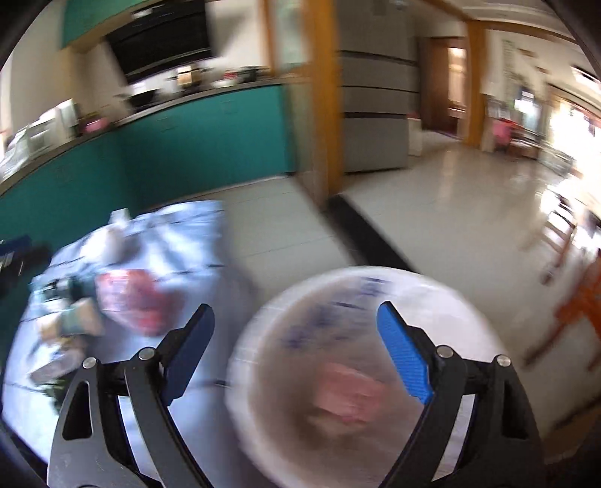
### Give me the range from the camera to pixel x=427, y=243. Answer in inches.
41.8 in

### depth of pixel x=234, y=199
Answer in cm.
156.0 cm

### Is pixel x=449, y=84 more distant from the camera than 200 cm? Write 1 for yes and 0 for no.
1

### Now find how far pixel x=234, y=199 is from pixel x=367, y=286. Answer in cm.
142.7 cm

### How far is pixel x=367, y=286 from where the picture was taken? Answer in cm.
28.8 cm

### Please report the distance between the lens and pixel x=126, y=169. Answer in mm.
1318 mm

